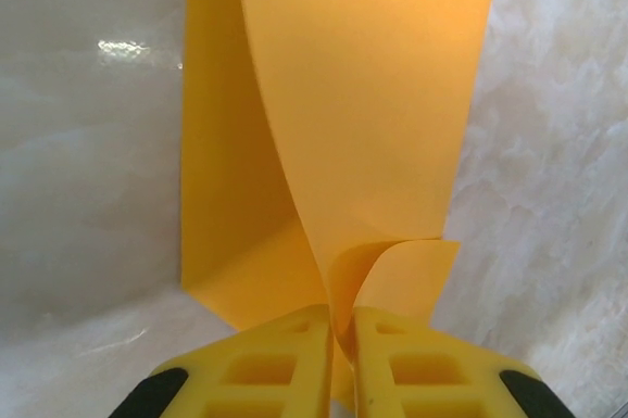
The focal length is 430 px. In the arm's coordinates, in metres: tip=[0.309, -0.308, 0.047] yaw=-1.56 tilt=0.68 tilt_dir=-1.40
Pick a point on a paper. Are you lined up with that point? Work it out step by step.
Paper: pixel (337, 19)
Where the gripper would land if lowered vertically: (291, 279)
Error right in the picture ≈ 0.020 m
Error up in the picture ≈ 0.064 m
Picture right, in the arm's axes = (cos(yaw), sin(yaw)) = (cos(-1.56), sin(-1.56)) = (0.011, -1.000)
Picture up, in the arm's axes = (-sin(yaw), cos(yaw)) = (1.000, 0.011)
Move = error right × picture right + error up × picture up = 0.020 × (0.011, -1.000) + 0.064 × (1.000, 0.011) = (0.064, -0.019) m
New position = tip + move = (0.309, -0.308) + (0.064, -0.019) = (0.373, -0.327) m
Length of the move = √(0.064² + (-0.019)²) = 0.067 m
Lined up (within 0.02 m)? 0.067 ≥ 0.02, so no
